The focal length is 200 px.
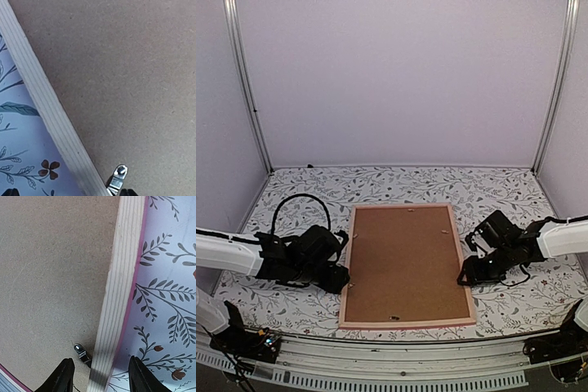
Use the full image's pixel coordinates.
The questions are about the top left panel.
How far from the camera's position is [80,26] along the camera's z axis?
0.442ft

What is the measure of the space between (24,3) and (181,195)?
18.5 cm

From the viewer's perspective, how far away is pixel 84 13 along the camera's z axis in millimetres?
136

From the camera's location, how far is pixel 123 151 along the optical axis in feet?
0.42

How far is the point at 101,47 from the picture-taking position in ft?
0.44

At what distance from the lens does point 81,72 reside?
0.13 m

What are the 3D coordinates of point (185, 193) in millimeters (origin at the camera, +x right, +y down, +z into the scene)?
(68, 72, 131)

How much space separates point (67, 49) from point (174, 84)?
8.0cm

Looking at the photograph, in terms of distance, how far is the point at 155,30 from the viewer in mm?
143

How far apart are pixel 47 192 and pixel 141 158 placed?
0.07 metres

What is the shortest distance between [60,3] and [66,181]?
12.8cm

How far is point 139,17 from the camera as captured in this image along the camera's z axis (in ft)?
0.47

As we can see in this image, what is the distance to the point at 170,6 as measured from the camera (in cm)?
14.9

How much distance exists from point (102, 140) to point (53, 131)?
3.3 centimetres

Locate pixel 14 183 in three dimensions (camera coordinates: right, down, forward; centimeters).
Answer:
(-5.7, 6.1, 12.2)

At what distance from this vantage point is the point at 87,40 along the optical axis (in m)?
0.13

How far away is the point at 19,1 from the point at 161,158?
153 mm

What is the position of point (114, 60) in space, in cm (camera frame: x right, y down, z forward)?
(1.1, -2.5, 13.5)
